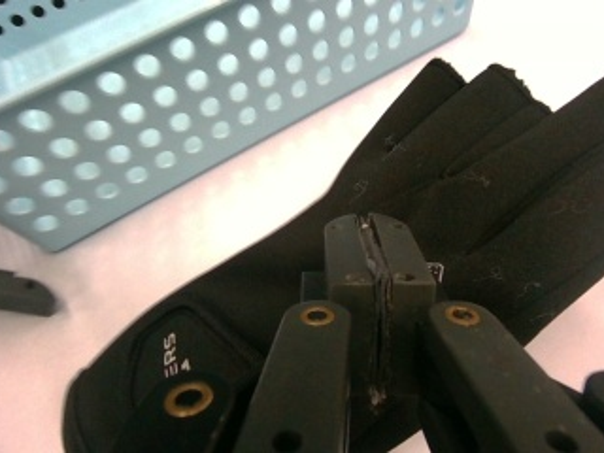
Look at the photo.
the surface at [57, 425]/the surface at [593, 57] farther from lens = The surface at [593, 57]
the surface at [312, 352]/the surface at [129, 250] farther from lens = The surface at [129, 250]
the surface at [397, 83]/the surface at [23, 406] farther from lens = The surface at [397, 83]
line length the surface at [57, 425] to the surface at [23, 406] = 19 mm
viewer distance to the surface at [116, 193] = 203 mm
